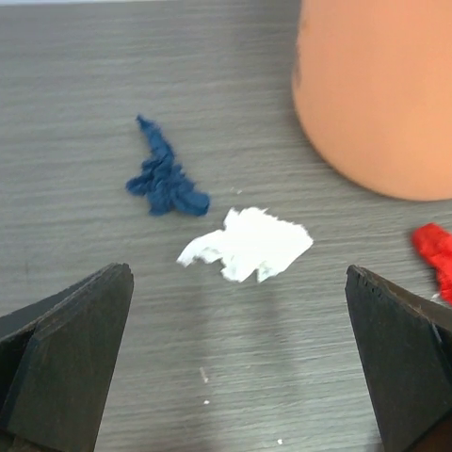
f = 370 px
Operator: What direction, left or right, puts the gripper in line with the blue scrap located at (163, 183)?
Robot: The blue scrap located at (163, 183)? left.
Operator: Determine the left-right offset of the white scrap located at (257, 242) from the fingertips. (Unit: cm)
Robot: About 1.2 centimetres to the right, I think.
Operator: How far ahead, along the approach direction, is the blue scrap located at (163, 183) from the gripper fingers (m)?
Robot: It's 0.123 metres.
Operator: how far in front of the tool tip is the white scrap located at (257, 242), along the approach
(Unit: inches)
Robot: Roughly 3.5 inches.
